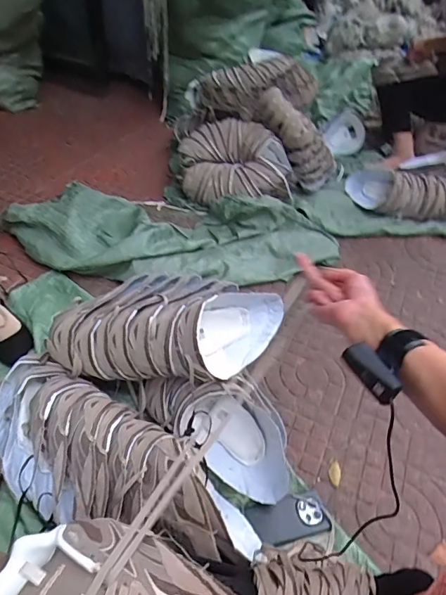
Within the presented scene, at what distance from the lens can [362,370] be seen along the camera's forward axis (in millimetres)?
482

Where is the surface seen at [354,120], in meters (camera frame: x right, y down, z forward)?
(0.585, -0.785, 1.906)

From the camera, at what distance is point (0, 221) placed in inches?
49.01

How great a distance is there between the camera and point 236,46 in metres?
1.597

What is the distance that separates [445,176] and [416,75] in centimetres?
36.1

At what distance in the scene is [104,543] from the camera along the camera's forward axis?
40.4 cm

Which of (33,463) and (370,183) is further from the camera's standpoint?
(370,183)

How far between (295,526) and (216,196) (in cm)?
99.4

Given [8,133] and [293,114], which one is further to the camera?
[8,133]

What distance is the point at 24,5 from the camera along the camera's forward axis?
1460 millimetres

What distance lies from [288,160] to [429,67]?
55.6 centimetres

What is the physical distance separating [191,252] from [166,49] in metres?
0.869

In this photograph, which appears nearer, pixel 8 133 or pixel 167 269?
pixel 167 269

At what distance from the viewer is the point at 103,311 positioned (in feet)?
2.602

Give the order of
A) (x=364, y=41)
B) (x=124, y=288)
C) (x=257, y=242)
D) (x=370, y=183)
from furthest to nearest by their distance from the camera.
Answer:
(x=364, y=41), (x=370, y=183), (x=257, y=242), (x=124, y=288)

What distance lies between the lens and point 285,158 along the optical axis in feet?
4.768

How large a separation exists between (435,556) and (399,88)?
146.1 cm

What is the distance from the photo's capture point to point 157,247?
3.953 feet

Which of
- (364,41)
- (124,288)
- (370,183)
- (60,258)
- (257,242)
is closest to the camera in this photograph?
(124,288)

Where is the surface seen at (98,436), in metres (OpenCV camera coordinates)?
(-0.210, 0.235, 0.726)

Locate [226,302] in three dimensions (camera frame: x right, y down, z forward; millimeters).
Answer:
(8, 9, 855)

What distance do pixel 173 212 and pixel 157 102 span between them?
0.681 metres

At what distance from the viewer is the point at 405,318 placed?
126.6cm
